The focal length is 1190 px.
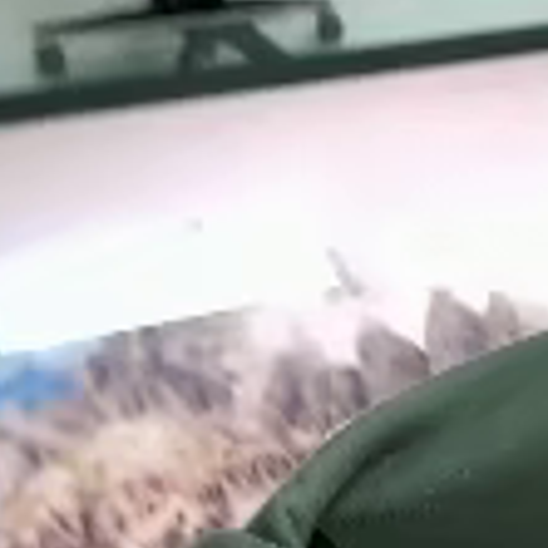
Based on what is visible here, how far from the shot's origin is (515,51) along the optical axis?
116.4cm

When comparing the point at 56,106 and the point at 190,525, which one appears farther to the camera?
the point at 56,106

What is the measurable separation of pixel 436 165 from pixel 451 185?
0.028 m

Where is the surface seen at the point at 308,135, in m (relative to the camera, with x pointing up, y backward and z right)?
(0.117, -1.024, 0.029)

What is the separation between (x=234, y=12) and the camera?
3.803ft

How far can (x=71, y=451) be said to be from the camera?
2.464 feet

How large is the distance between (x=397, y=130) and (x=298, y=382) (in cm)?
31.5

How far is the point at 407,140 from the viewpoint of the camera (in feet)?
3.391

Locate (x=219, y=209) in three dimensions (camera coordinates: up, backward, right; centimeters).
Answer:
(5.0, -93.6, -4.2)

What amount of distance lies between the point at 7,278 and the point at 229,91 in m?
0.303

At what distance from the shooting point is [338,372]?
32.59 inches

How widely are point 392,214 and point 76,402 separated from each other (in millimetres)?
315

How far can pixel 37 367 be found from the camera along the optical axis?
79.8 cm

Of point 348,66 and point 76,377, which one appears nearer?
point 76,377

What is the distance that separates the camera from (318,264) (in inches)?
35.60

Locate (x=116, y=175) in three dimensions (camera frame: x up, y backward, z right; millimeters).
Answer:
(78, -955, -125)

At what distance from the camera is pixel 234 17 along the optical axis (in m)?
1.150

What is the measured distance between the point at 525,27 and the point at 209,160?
1.313ft

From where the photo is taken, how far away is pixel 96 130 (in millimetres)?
993

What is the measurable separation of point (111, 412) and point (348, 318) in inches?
7.61
